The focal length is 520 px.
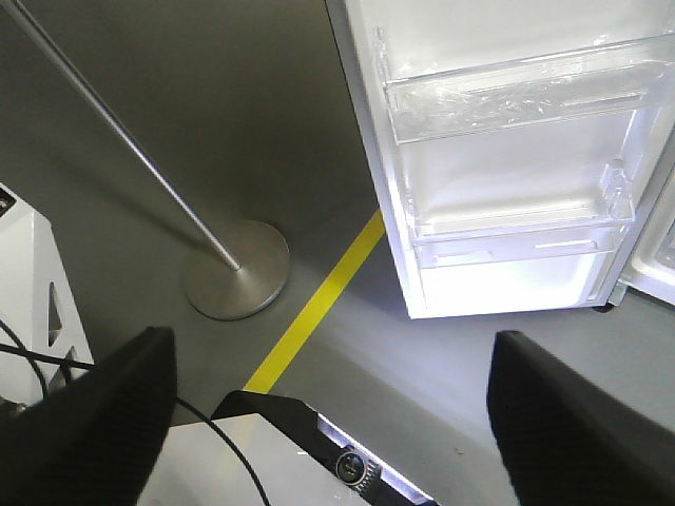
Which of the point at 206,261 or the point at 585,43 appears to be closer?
the point at 585,43

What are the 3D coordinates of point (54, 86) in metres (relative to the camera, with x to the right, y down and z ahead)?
(-1.115, -0.609, 2.067)

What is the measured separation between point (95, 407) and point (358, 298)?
45.14 inches

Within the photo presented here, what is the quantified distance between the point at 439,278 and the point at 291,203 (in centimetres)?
62.5

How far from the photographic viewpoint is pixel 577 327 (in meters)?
1.065

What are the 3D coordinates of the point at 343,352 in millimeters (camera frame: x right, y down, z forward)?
(14, 250, 1158)

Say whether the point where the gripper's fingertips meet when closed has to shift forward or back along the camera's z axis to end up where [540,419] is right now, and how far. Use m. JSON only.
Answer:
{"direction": "back", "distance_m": 0.024}

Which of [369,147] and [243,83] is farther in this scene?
[243,83]

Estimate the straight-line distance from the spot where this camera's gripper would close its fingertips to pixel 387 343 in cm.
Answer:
104.7

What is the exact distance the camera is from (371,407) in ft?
3.539

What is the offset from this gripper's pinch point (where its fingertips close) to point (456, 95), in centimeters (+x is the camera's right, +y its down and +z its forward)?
(11.1, -16.6, 36.6)

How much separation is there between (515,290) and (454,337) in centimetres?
21.9

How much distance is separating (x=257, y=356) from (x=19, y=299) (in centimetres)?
69.6

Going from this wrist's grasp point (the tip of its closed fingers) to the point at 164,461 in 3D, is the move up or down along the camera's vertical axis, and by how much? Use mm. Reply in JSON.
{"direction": "down", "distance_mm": 197}

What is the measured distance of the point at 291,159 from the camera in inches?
59.58

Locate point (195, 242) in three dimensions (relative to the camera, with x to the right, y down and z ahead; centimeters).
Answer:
(-38.6, 0.7, 142.3)

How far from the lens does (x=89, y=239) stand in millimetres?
1545

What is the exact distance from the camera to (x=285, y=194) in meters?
1.447

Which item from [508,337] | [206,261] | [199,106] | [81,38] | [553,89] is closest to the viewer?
[508,337]

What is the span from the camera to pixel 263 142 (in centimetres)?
158.1

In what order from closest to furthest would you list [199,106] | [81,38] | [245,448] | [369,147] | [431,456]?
[369,147]
[245,448]
[431,456]
[199,106]
[81,38]

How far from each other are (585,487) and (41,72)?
253.7cm

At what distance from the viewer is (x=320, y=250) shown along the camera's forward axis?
1.318 metres

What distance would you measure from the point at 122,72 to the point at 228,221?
948 mm

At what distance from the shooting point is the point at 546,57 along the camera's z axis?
491 millimetres

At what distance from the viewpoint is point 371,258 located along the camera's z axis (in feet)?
4.157

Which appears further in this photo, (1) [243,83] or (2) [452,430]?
(1) [243,83]
